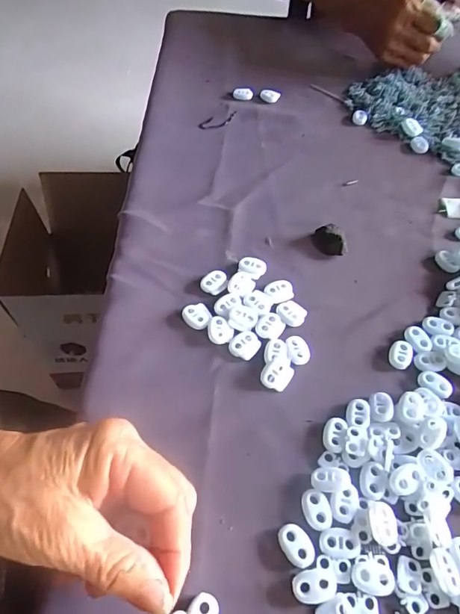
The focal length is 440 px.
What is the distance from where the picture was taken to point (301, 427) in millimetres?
292

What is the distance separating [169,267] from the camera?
1.210ft

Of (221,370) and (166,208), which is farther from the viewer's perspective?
(166,208)

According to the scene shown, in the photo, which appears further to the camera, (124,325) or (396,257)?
(396,257)

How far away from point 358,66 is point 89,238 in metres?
0.535

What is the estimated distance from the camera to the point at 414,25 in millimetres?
492

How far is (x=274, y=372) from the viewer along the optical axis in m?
0.306

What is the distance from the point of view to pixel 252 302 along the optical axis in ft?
1.118

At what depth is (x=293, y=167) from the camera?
1.463ft

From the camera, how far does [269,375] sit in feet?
0.998

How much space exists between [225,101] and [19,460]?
0.449 meters

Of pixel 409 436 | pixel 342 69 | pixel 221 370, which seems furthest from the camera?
pixel 342 69

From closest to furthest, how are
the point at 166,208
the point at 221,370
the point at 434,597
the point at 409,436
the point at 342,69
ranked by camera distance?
the point at 434,597
the point at 409,436
the point at 221,370
the point at 166,208
the point at 342,69

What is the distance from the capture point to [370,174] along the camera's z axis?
17.34 inches

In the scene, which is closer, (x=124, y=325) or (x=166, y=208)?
(x=124, y=325)

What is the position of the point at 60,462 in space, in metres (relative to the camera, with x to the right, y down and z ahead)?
(-0.074, 0.068, 0.194)

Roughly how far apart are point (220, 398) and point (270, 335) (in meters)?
0.060

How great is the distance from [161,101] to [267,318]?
323 millimetres

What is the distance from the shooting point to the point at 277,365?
1.015 ft

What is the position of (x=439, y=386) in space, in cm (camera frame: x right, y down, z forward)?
(14.3, 5.4, 30.3)

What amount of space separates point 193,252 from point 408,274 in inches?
7.16

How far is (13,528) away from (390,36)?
22.97 inches

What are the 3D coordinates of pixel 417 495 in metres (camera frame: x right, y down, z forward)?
(0.111, 0.111, 0.262)
